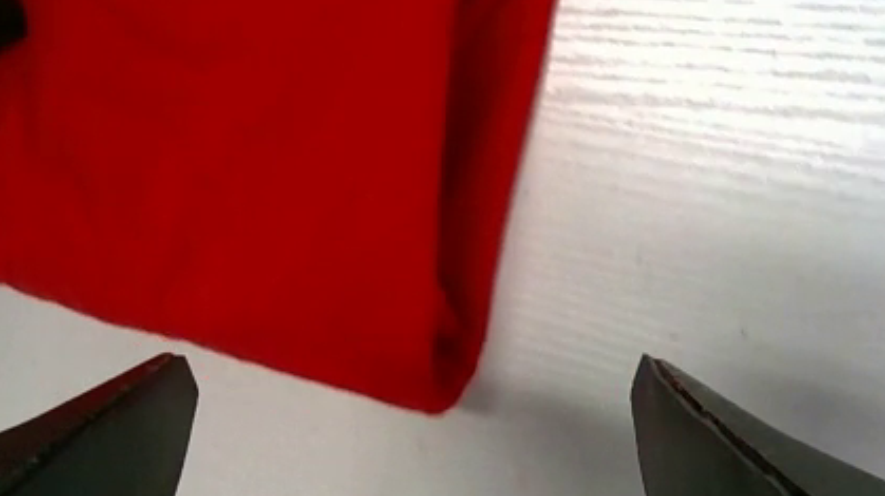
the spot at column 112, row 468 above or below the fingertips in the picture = below
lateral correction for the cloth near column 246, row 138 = left
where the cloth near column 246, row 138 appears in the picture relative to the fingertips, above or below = above
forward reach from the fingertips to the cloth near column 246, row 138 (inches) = 4
